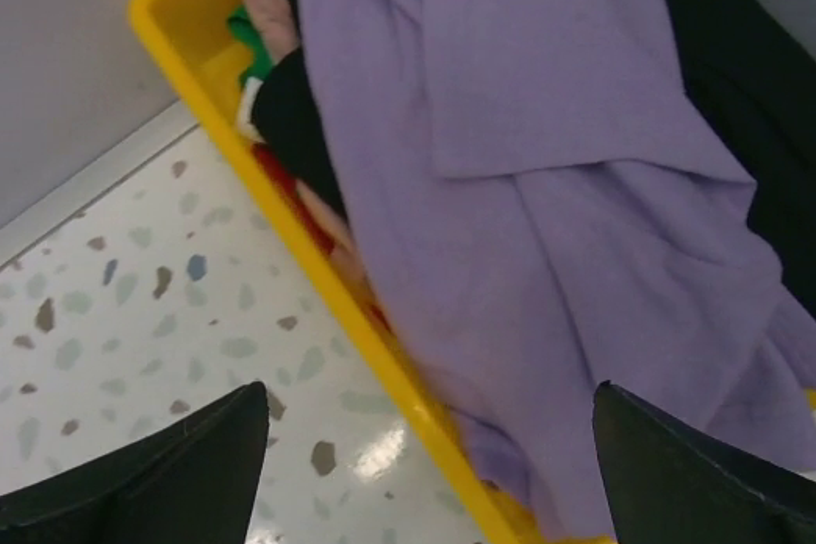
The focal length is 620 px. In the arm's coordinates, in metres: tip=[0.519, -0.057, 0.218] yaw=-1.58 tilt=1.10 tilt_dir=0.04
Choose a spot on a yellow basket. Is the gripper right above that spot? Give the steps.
Yellow basket: pixel (180, 8)
Where the gripper would land: (458, 432)
Gap right in the picture ≈ -0.147 m
Gap up in the picture ≈ 0.224 m
Picture right, in the arm's axes = (cos(yaw), sin(yaw)) = (cos(-1.58), sin(-1.58)) = (-0.009, -1.000)
Picture up, in the arm's axes = (-sin(yaw), cos(yaw)) = (1.000, -0.009)
Move = gap right × picture right + gap up × picture up = -0.147 × (-0.009, -1.000) + 0.224 × (1.000, -0.009) = (0.225, 0.145) m
Goal = tip + move = (0.519, -0.057) + (0.225, 0.145) = (0.744, 0.088) m
Distance to move = √(0.225² + 0.145²) = 0.268 m
Lined up (within 0.02 m)? 0.268 ≥ 0.02, so no
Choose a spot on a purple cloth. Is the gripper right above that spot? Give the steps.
Purple cloth: pixel (549, 207)
Where the gripper would land: (458, 432)
Gap right in the picture ≈ 0.038 m
Gap up in the picture ≈ 0.078 m
Picture right, in the arm's axes = (cos(yaw), sin(yaw)) = (cos(-1.58), sin(-1.58)) = (-0.009, -1.000)
Picture up, in the arm's axes = (-sin(yaw), cos(yaw)) = (1.000, -0.009)
Move = gap right × picture right + gap up × picture up = 0.038 × (-0.009, -1.000) + 0.078 × (1.000, -0.009) = (0.078, -0.039) m
Goal = tip + move = (0.519, -0.057) + (0.078, -0.039) = (0.597, -0.096) m
Distance to move = √(0.078² + (-0.039)²) = 0.087 m
Lined up (within 0.02 m)? 0.087 ≥ 0.02, so no
